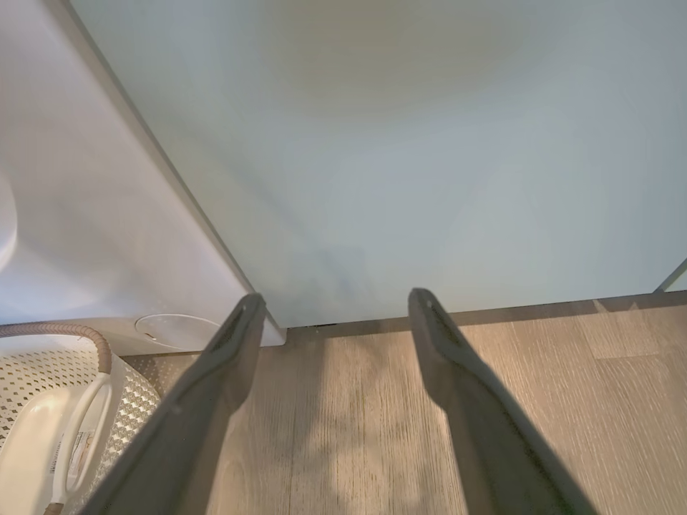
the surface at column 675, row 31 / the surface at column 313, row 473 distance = 47 cm.
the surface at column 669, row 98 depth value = 19 cm.
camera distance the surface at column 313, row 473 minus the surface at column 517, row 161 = 17 cm.
